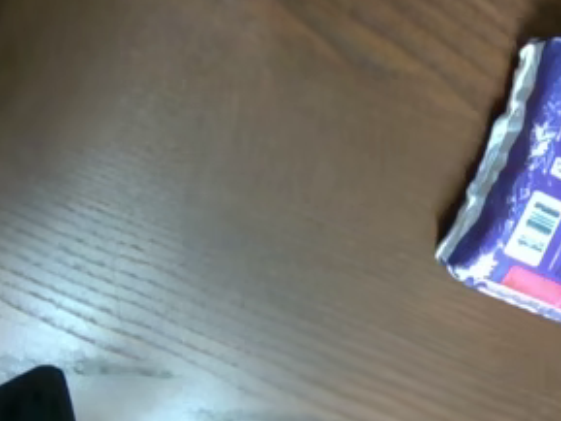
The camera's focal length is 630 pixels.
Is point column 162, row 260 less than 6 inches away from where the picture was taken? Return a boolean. false
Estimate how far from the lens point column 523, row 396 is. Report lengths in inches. 14.2 inches
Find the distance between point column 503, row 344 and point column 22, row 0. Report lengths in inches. 12.0 inches
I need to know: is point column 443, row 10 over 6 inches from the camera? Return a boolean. true
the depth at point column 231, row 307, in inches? 13.1 inches
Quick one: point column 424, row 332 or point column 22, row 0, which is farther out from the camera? point column 424, row 332
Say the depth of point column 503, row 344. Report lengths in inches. 13.9 inches
